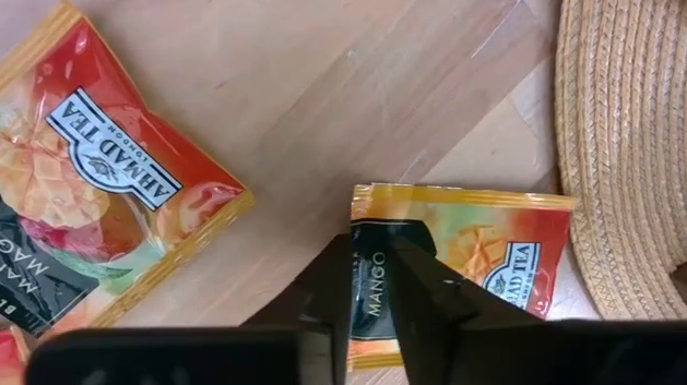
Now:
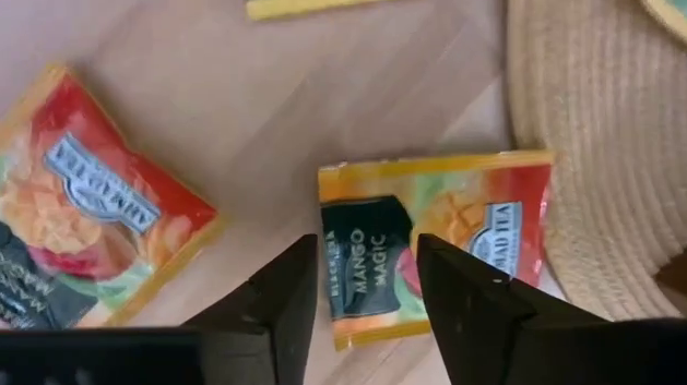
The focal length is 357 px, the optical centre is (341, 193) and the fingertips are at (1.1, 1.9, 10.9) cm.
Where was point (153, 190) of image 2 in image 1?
[174, 160]
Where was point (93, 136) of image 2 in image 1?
[108, 95]
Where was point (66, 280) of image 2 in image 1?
[63, 259]
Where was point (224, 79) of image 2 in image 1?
[258, 42]
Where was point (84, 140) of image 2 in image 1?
[98, 98]
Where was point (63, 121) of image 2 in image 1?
[74, 74]
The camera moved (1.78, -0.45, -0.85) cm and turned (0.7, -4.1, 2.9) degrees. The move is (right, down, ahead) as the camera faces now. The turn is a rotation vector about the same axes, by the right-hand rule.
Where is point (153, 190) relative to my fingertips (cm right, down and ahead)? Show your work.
Match in image 1: (174, 160)
Lens distortion: small
Without the rotation = (174, 160) rotated by (-0.7, 4.1, -2.9) degrees = (203, 173)
Shift in x = 203 - 153 = 50 px
Pixels from centre = 203 - 341 = -138 px
Depth = (focal length × move right - pixels from centre × move ahead) / shift = (357 × 1.78 - (-138) × (-0.85)) / 50 = (635.46 - 117.3) / 50 = 518.16 / 50 = 10.4 cm
Right of the camera = (x - centre x) × depth / focal length = (153 - 341) × 10.4 / 357 = -5.5 cm
Down from the camera = (y - centre y) × depth / focal length = (190 - 193) × 10.4 / 357 = -0.1 cm
Offset = (right, down, depth) - fingertips = (-5.5, -0.1, 10.4) - (1.1, 1.9, 10.9) = (-6.6, -2.0, -0.5) cm
Is that point where the fingertips would close? no
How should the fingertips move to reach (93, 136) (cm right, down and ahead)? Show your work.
Match in image 1: (108, 95)
Lens distortion: small
Without the rotation = (108, 95) rotated by (-0.7, 4.1, -2.9) degrees = (139, 114)
Shift in x = 139 - 93 = 46 px
Pixels from centre = 139 - 341 = -202 px
Depth = (focal length × move right - pixels from centre × move ahead) / shift = (357 × 1.78 - (-202) × (-0.85)) / 46 = (635.46 - 171.7) / 46 = 463.76 / 46 = 10.1 cm
Right of the camera = (x - centre x) × depth / focal length = (93 - 341) × 10.1 / 357 = -7.0 cm
Down from the camera = (y - centre y) × depth / focal length = (136 - 193) × 10.1 / 357 = -1.6 cm
Offset = (right, down, depth) - fingertips = (-7.0, -1.6, 10.1) - (1.1, 1.9, 10.9) = (-8.1, -3.5, -0.8) cm
Is that point where the fingertips would close? no
